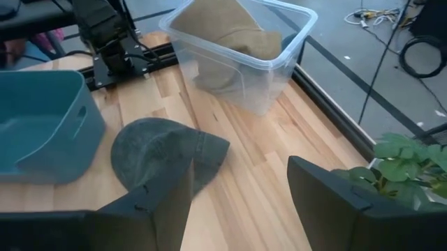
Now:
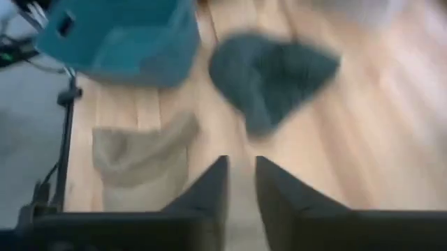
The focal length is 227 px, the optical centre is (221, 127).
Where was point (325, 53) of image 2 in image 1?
[214, 138]
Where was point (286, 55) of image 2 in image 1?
[180, 142]
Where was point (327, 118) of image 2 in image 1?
[224, 197]
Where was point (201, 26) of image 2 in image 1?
[108, 113]
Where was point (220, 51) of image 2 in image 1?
[120, 140]
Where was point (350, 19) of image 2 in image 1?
[240, 103]
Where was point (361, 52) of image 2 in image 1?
[250, 131]
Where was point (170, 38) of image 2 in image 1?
[58, 137]
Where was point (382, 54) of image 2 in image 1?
[266, 131]
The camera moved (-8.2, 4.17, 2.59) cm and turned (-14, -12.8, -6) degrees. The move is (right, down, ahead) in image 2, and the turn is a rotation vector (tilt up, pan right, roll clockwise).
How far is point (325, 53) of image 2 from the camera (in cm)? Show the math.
Same point in image 1: (214, 138)
Lens distortion: small
Without the rotation = (214, 138) rotated by (14, 12.8, 6) degrees = (268, 83)
Shift in x = 268 - 325 = -57 px
Pixels from centre = 268 - 221 = 47 px
Depth = (focal length * move right - pixels from centre * move ahead) / shift = (227 * (-8.2) - 47 * 2.59) / (-57) = (-1861.4 - 121.73) / (-57) = -1983.13 / (-57) = 34.8 cm
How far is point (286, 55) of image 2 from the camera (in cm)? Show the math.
Same point in image 1: (180, 142)
Lens distortion: small
Without the rotation = (180, 142) rotated by (14, 12.8, 6) degrees = (233, 84)
Shift in x = 233 - 286 = -53 px
Pixels from centre = 233 - 221 = 12 px
Depth = (focal length * move right - pixels from centre * move ahead) / shift = (227 * (-8.2) - 12 * 2.59) / (-53) = (-1861.4 - 31.08) / (-53) = -1892.48 / (-53) = 35.7 cm
